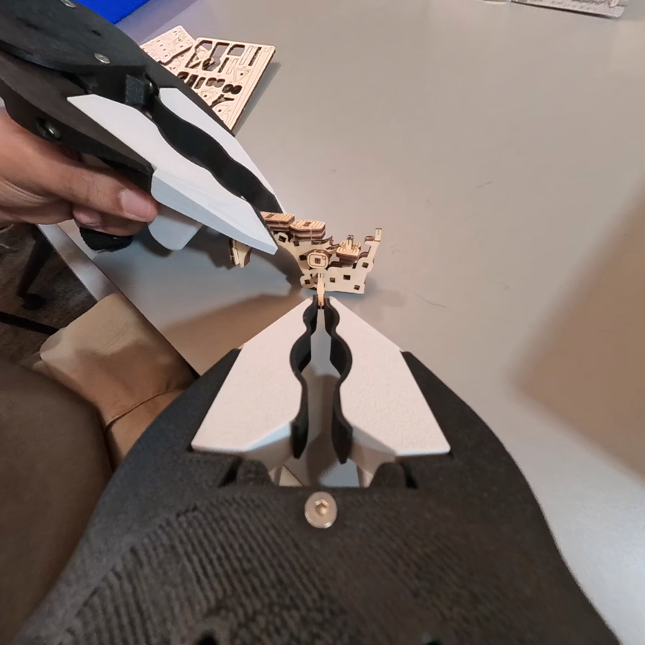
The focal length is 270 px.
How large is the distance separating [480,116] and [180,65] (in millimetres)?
293

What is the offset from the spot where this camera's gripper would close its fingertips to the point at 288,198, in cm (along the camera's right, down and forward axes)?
(-2.6, -8.2, 5.7)

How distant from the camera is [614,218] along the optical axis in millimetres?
162

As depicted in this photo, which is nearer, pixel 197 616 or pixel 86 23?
pixel 197 616

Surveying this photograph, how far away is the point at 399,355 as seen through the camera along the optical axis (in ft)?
0.304

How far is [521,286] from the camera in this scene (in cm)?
15.7

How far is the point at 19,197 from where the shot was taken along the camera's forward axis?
0.146 meters

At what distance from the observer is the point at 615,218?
0.162m

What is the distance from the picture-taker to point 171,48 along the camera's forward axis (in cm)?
29.7

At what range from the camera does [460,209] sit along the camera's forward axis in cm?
18.2

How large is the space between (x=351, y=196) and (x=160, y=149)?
124 mm

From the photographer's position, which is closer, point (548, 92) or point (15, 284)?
point (548, 92)

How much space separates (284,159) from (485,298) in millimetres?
189

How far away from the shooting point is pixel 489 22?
247mm

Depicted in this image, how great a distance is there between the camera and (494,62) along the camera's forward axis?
22.7cm

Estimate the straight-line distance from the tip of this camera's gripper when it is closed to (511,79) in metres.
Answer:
0.244

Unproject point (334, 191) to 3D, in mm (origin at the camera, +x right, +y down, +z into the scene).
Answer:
(9, -99, 205)

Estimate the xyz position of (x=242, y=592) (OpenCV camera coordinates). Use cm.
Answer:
(-1.2, 4.0, 4.1)

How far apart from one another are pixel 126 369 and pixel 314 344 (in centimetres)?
20.7

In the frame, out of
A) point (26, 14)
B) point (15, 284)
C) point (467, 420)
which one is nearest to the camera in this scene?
point (467, 420)

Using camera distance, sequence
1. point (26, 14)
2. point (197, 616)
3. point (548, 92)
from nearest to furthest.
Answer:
point (197, 616)
point (26, 14)
point (548, 92)

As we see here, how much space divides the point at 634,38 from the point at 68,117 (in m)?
0.385

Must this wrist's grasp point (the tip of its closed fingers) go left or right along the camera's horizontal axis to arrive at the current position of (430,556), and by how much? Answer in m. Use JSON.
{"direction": "right", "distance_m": 0.018}

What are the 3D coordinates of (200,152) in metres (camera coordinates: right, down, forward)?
(-0.070, -0.098, 0.156)

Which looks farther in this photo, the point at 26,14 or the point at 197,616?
the point at 26,14

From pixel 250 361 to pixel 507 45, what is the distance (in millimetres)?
341

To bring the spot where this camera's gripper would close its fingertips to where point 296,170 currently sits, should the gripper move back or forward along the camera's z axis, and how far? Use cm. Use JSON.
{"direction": "forward", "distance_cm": 6.7}
